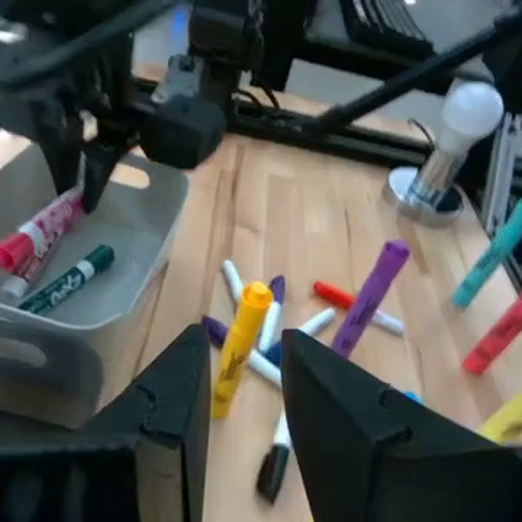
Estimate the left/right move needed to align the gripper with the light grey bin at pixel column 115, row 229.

4.0 in left

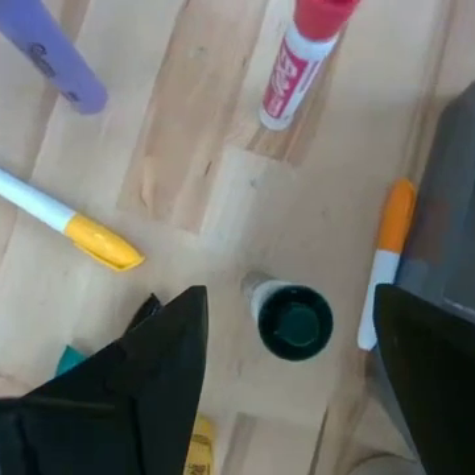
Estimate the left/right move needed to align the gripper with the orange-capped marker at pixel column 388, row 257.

2.1 in right

